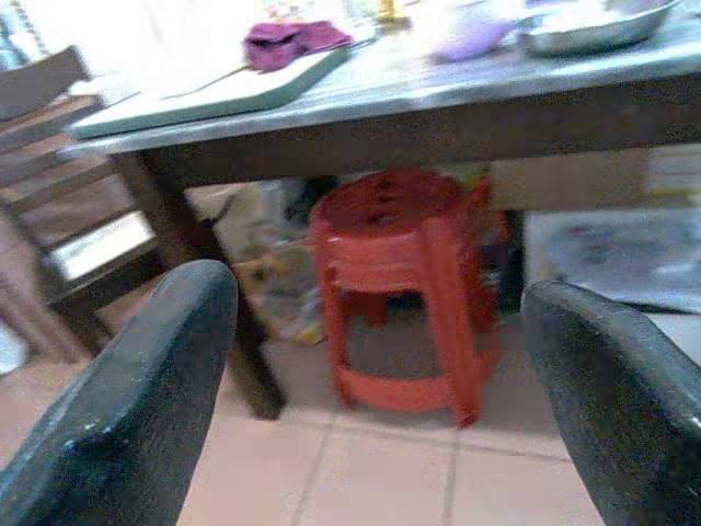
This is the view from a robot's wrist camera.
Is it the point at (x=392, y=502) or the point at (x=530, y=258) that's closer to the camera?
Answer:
The point at (x=392, y=502)
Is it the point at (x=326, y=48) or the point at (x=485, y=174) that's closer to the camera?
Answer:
The point at (x=326, y=48)
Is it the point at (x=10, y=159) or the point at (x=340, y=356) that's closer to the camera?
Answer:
The point at (x=340, y=356)
